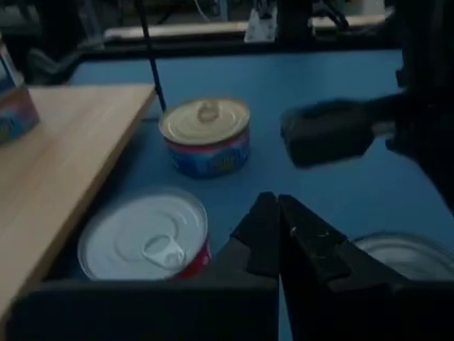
More than 0.032m wide: is that true of the gold-lidded tin at [203, 126]?
a. Yes
b. No
Answer:
a
what is distance of the red-sided tin at [144, 239] to the camera
a. 0.419m
b. 0.067m
c. 0.228m
d. 0.123m
Answer:
c
So how far is the red-sided tin at [144, 239] from the gold-lidded tin at [203, 126]?
a. 0.062m
b. 0.123m
c. 0.031m
d. 0.245m
Answer:
b
